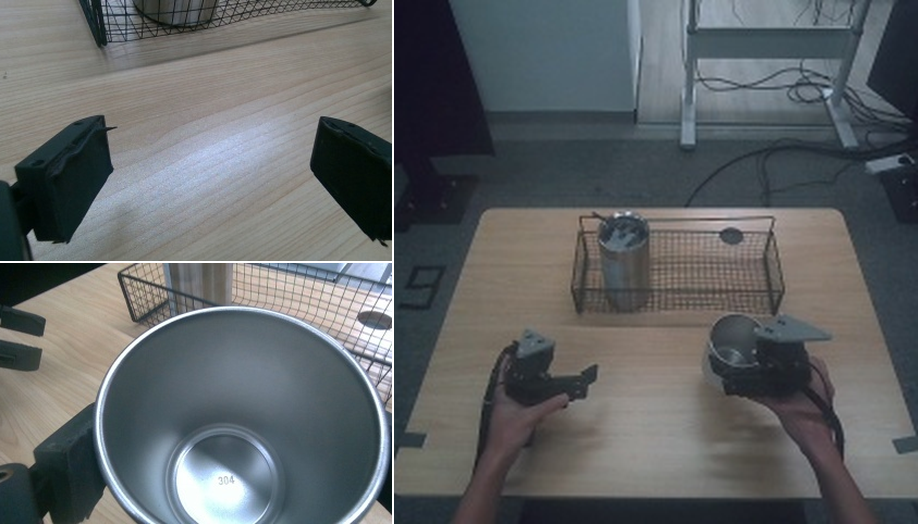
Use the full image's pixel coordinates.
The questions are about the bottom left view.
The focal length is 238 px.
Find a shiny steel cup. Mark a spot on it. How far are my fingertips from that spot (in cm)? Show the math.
Where the fingertips would meet: pixel (227, 407), depth ≈ 11.2 cm
Shiny steel cup: pixel (239, 426), depth ≈ 11.3 cm
Ahead = object depth - fingertip depth = 11.3 - 11.2 = 0.1 cm
Right of the fingertips ≈ 0.6 cm
Down from the fingertips ≈ 0.9 cm
Distance = sqrt(ahead^2 + right^2 + down^2) = sqrt(0.1^2 + 0.6^2 + 0.9^2) = 1.1 cm
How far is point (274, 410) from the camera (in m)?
0.10
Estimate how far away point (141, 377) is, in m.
0.08
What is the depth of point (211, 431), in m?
0.11
